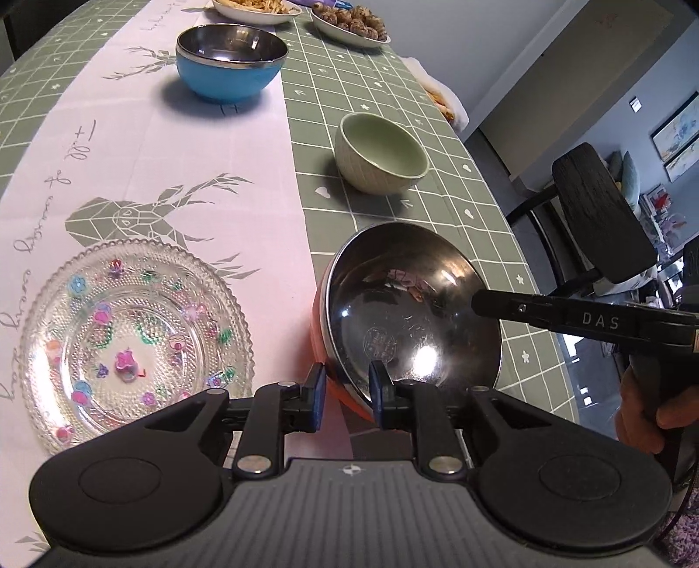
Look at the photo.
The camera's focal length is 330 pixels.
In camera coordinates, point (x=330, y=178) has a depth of 0.311 metres.
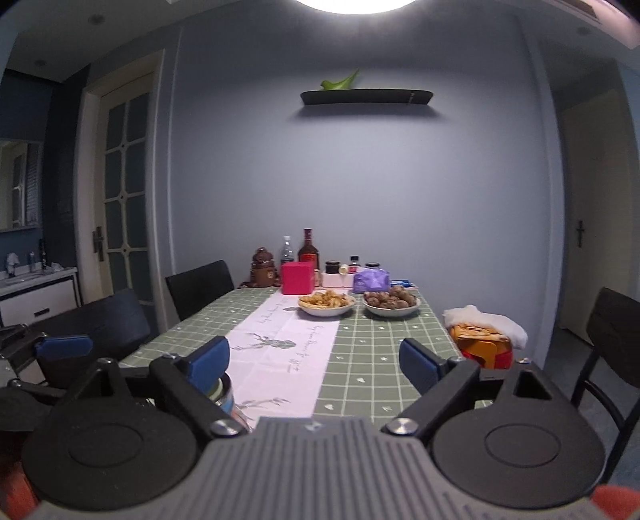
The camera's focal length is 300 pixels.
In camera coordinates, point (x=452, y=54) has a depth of 1.127 metres.
